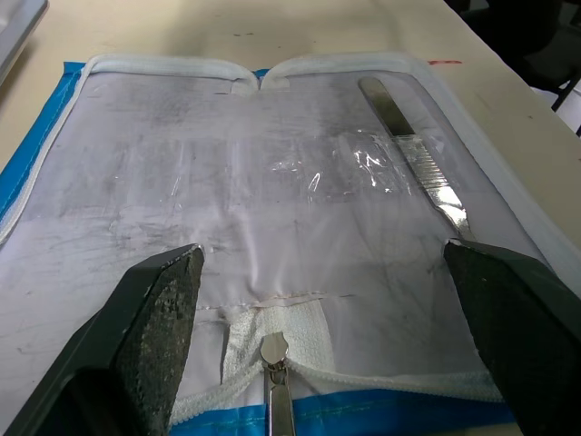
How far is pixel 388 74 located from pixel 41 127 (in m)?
0.17

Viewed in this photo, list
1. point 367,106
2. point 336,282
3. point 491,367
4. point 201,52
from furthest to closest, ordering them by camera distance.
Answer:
point 201,52 → point 367,106 → point 336,282 → point 491,367

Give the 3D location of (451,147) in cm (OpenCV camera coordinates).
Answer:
(6.4, -2.8, 14.4)

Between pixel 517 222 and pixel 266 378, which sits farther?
pixel 517 222

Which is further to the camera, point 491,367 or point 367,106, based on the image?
point 367,106

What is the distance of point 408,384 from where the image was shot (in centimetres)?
8.6

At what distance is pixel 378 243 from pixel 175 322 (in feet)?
0.21

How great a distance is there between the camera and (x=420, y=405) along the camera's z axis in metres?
0.08

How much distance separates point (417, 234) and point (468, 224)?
0.74 inches

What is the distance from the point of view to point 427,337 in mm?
95

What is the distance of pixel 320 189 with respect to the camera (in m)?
0.13

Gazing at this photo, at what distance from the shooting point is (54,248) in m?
0.11

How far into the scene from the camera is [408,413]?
0.269 ft

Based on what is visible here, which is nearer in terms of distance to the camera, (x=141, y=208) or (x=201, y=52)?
(x=141, y=208)

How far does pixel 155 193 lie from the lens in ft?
0.42

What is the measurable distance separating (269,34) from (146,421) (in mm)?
242

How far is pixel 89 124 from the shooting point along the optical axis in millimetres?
156

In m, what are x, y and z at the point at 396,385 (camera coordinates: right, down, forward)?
(0.025, 0.040, 0.086)

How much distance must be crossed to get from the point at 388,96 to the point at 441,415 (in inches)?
5.34

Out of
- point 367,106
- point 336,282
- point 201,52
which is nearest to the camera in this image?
point 336,282

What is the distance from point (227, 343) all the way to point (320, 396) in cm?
2.7

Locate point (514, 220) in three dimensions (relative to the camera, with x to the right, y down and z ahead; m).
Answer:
(0.075, 0.001, 0.122)

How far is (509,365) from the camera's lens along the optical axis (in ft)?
0.23
